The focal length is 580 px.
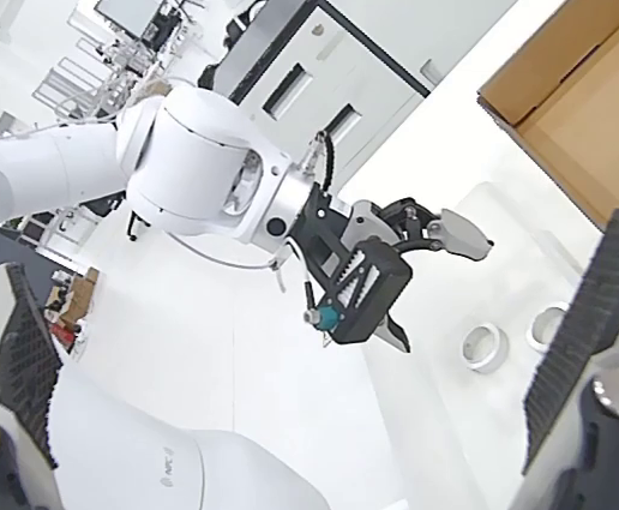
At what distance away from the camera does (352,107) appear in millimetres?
1081

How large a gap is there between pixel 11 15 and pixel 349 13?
536.6cm

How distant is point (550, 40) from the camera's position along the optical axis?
635 millimetres

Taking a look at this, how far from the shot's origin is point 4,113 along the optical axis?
5720mm

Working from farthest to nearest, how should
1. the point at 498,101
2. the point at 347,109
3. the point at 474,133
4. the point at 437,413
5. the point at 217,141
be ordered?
the point at 347,109 → the point at 474,133 → the point at 498,101 → the point at 437,413 → the point at 217,141

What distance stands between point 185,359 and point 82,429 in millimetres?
2656

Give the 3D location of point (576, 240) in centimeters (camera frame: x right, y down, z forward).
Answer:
(25.0, -1.4, 53.7)

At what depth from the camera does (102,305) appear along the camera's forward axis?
15.224ft

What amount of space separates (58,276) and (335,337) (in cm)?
457.0

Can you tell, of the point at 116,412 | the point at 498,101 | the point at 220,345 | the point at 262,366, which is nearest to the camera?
the point at 116,412

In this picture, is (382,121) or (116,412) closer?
(116,412)

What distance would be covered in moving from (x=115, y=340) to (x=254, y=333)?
179.8 cm

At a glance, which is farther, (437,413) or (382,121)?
(382,121)

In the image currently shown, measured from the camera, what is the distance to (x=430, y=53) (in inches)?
42.16

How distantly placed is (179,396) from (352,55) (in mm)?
2250

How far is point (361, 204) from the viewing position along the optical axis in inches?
17.99

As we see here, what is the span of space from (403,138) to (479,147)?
194 mm

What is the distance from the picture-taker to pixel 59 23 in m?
5.21

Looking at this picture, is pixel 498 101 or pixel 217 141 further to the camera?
pixel 498 101

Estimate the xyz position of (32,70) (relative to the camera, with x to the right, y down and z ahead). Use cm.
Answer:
(-268.0, -176.7, 547.6)

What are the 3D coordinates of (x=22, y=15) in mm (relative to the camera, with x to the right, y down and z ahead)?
(-2660, -2193, 5200)

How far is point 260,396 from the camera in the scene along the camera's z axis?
2.30m

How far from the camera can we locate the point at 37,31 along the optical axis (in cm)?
527.2
